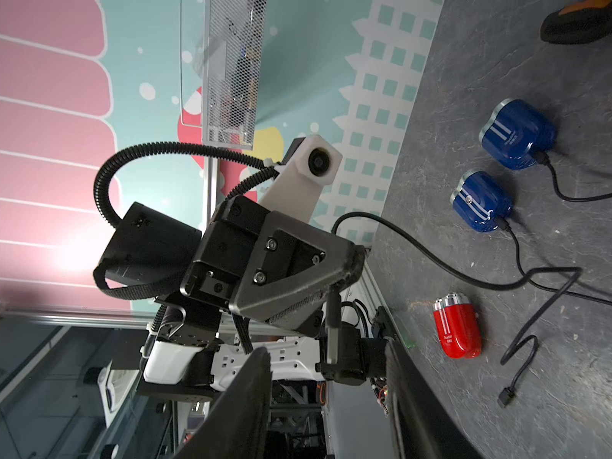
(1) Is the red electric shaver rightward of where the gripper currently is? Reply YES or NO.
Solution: YES.
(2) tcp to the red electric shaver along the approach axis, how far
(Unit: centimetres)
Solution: Roughly 16.3 cm ahead of the tips.
